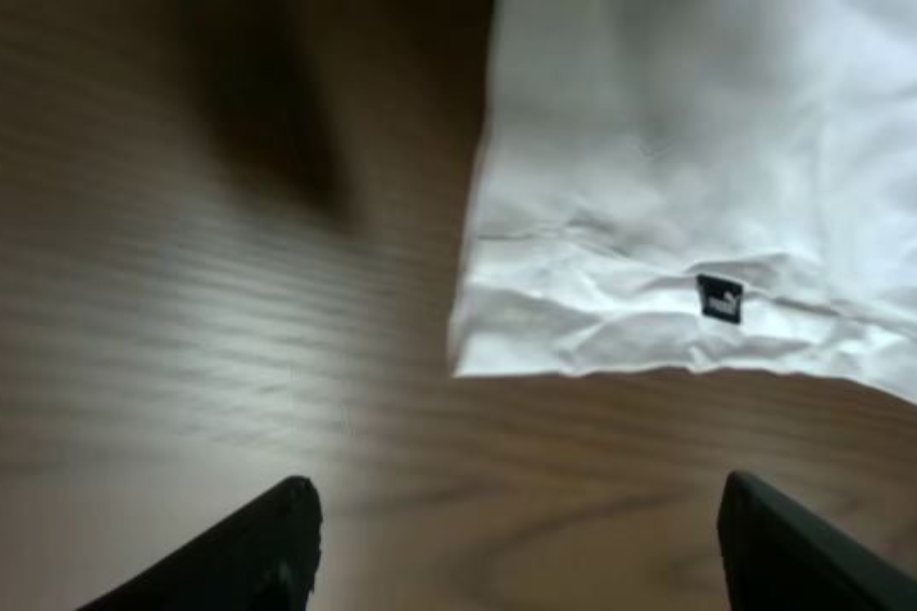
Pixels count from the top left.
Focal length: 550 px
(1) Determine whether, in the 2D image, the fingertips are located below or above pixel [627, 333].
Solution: Below
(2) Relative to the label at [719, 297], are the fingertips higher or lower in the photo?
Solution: Lower
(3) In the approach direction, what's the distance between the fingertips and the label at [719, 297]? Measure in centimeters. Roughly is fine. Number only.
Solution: 8
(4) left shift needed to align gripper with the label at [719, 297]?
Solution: Nope
